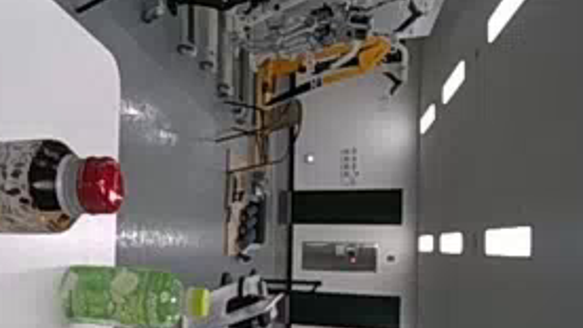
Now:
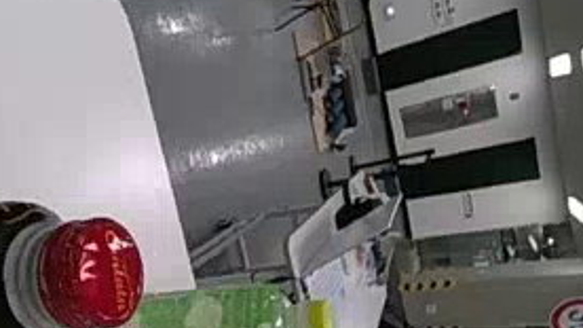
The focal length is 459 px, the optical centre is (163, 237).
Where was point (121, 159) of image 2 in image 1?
hidden
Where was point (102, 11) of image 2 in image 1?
[106, 72]
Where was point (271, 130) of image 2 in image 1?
[192, 225]
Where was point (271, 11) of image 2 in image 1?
[214, 123]
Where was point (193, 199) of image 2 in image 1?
hidden
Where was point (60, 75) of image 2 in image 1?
[71, 100]
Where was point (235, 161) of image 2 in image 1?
[153, 240]
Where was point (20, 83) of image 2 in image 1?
[48, 95]
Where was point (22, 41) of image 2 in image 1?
[56, 70]
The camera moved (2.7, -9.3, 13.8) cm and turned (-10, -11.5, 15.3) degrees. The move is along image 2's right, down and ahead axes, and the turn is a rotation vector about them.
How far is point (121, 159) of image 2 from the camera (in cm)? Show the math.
Match in image 1: hidden, so can't triangulate
Estimated depth ≈ 39.0 cm
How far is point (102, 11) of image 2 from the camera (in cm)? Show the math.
Match in image 1: (106, 72)
Lens distortion: small
Without the rotation = (106, 72) rotated by (10, 11.5, -15.3) degrees = (141, -11)
Parallax in x = 141 - 102 = 39 px
Pixels from centre = 141 - 163 = -22 px
Depth = (focal length · move right - pixels from centre · move ahead) / parallax = (459 · 2.7 - (-22) · 13.8) / 39 = (1239.3 - (-303.6)) / 39 = 1542.9 / 39 = 39.6 cm
